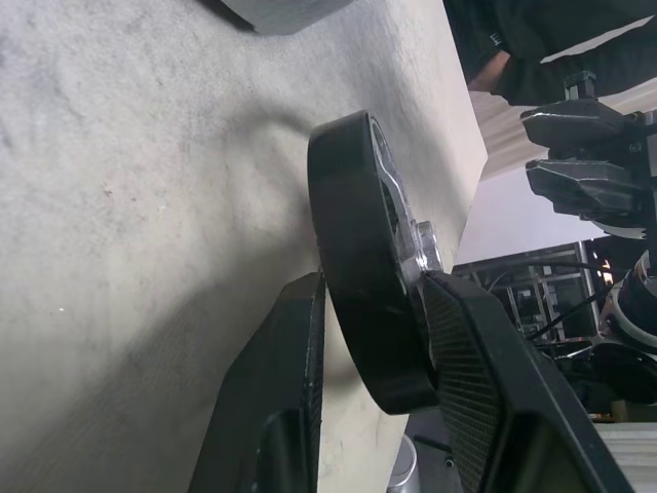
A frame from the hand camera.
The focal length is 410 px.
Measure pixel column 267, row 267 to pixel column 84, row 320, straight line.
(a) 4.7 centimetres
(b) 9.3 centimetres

(a)

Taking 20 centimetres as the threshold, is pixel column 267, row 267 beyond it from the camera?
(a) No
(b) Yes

(a)

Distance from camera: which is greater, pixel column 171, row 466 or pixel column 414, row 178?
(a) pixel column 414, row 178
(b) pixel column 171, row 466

(a)

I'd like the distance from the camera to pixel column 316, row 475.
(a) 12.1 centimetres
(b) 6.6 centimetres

(b)

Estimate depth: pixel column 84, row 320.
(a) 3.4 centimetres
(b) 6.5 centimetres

(b)

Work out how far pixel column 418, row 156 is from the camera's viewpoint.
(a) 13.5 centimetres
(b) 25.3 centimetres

(b)

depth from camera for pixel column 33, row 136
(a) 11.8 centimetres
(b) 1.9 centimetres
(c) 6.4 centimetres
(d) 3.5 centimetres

(c)

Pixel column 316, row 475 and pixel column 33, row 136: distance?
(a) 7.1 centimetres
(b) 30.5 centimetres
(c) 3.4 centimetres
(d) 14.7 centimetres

(a)

